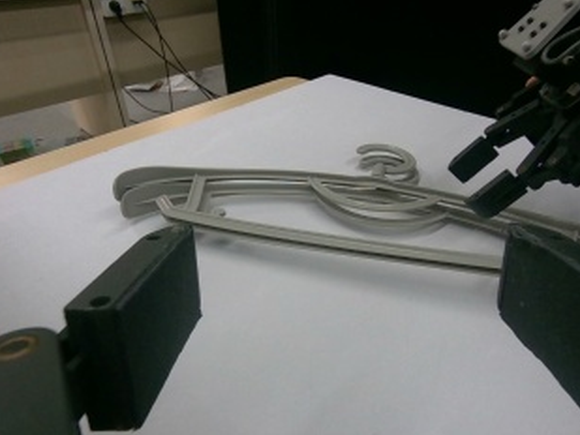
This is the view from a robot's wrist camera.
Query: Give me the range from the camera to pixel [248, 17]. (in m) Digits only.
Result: 1.461
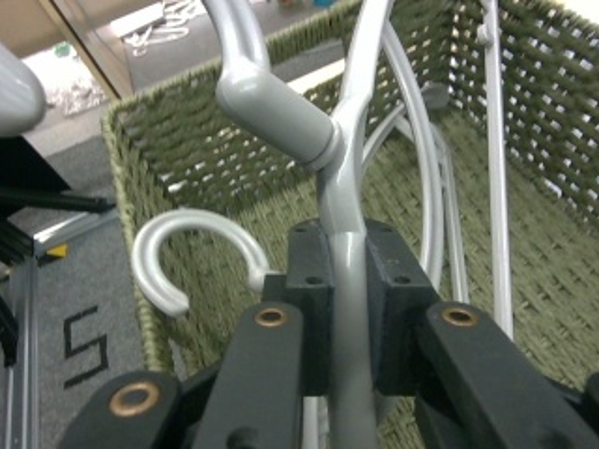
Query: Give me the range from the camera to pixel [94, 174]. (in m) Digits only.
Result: 1.540
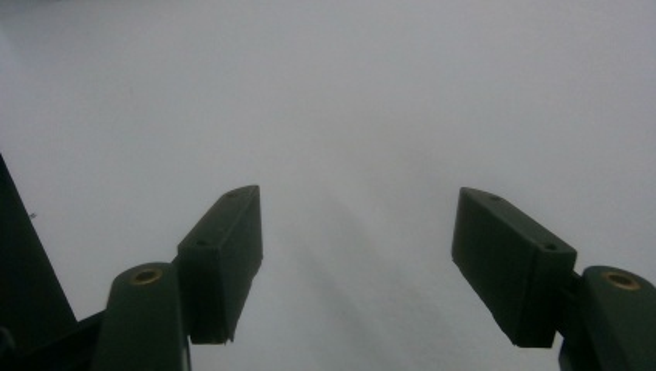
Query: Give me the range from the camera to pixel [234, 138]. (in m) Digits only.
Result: 0.213
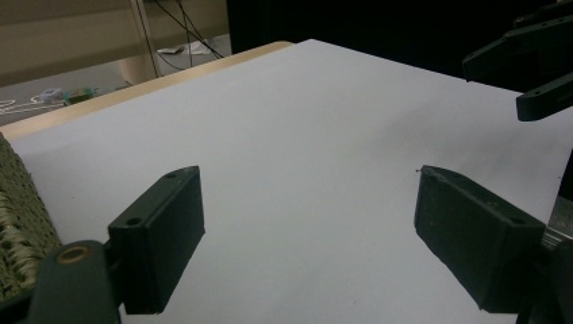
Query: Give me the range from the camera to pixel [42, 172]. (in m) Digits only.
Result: 0.310
